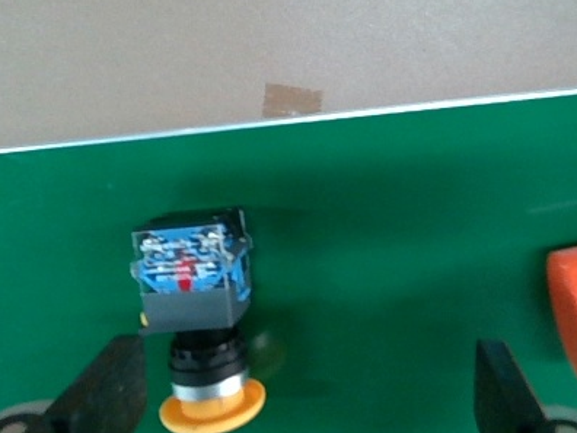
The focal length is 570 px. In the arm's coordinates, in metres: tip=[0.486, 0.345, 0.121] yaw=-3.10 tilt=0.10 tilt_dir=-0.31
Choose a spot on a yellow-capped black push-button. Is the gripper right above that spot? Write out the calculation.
Yellow-capped black push-button: pixel (195, 299)
Where the gripper would land: (336, 290)
Gap right in the image ≈ -0.043 m
Gap up in the image ≈ 0.009 m
Image right, in the arm's axes = (cos(yaw), sin(yaw)) = (cos(-3.10), sin(-3.10)) = (-0.999, -0.042)
Image up, in the arm's axes = (-sin(yaw), cos(yaw)) = (0.042, -0.999)
Move = gap right · image right + gap up · image up = -0.043 · (-0.999, -0.042) + 0.009 · (0.042, -0.999) = (0.043, -0.007) m
New position = tip + move = (0.486, 0.345) + (0.043, -0.007) = (0.529, 0.338) m
Length of the move = √(0.043² + (-0.007)²) = 0.044 m
Lined up (within 0.02 m)? 0.044 ≥ 0.02, so no
